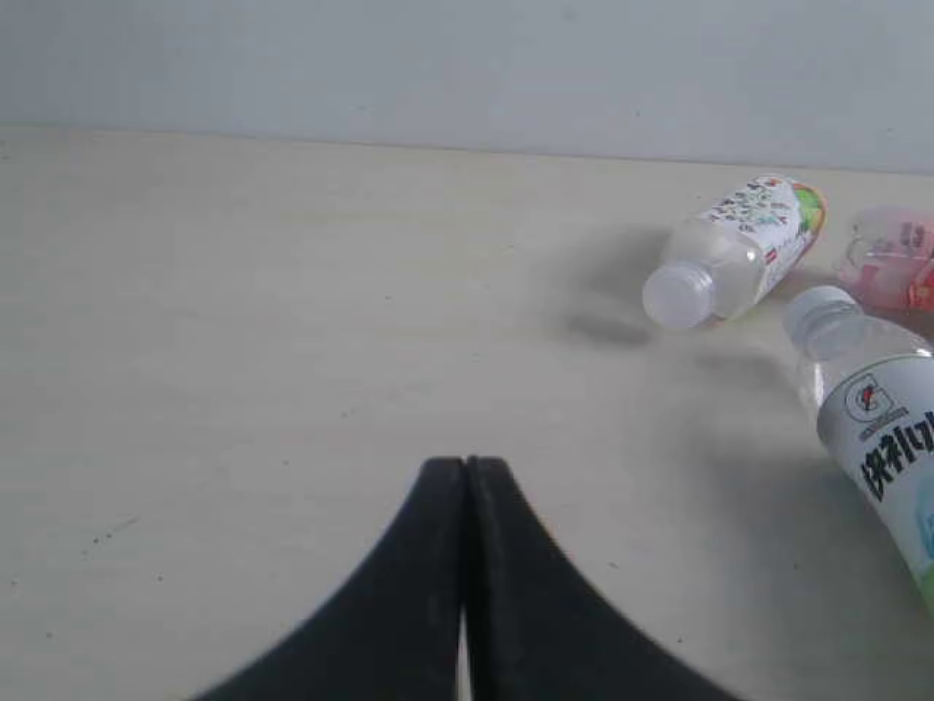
1. How much approach distance remains between the fingertips and the patterned bottle at x=737, y=246? Roughly is fine. Write numbers in words.
thirty-three centimetres
2. Operator question: is the point at x=876, y=424 to the gripper's left in this view? (yes/no)
no
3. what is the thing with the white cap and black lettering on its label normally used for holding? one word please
drinks
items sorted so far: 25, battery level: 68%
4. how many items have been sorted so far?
25 items have been sorted so far.
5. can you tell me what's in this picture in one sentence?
a few plastic bottles are lying on the right side of a pale surface, with a dark gripper poking in from the bottom.
